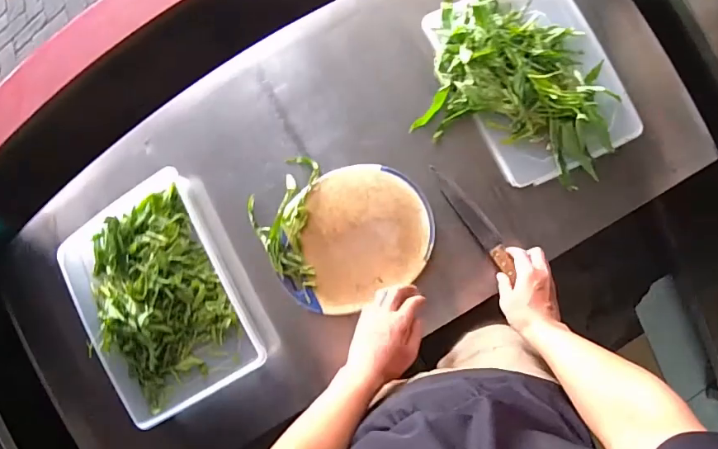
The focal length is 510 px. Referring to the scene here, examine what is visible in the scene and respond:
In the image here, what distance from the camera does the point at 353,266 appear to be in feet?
2.65

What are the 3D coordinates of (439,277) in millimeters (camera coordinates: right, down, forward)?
(135, 88, 839)

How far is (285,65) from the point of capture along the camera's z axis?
83.9 cm

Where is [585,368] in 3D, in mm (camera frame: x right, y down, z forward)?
(261, 164, 530)

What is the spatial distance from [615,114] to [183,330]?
2.732 ft

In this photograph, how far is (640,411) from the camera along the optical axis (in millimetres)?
415

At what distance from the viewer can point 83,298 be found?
0.79 metres

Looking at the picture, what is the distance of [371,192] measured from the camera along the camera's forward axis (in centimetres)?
82.1

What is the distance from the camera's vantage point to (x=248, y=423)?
86.4 centimetres

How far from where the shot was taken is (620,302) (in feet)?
4.96

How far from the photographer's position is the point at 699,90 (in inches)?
36.62

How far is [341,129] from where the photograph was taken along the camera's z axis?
0.83m

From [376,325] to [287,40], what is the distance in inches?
19.83

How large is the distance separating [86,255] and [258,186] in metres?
0.34

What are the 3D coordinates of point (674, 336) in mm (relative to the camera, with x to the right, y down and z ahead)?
(1127, 379, 1539)

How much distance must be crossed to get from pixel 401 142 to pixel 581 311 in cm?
115.3
